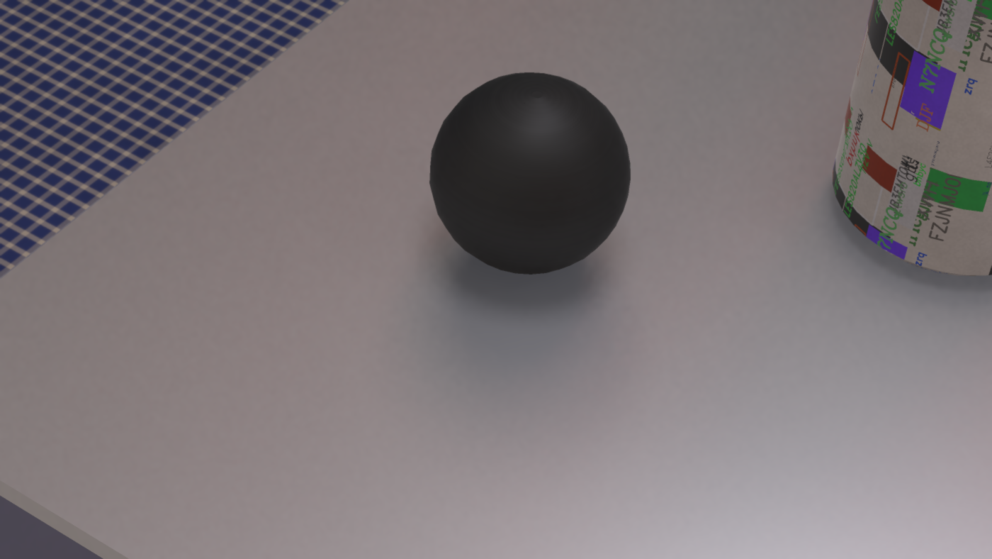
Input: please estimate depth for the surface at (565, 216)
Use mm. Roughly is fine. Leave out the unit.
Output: 450
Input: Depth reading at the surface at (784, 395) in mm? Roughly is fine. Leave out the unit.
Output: 456
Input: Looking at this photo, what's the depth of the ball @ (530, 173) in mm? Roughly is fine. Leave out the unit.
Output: 446
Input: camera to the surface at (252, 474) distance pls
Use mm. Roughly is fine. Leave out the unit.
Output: 430
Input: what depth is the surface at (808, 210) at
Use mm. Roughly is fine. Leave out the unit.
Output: 502
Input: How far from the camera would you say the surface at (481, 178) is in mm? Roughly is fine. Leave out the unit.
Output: 449
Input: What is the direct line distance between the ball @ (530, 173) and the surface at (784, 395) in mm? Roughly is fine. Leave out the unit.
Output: 78
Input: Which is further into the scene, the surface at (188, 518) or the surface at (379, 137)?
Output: surface at (379, 137)
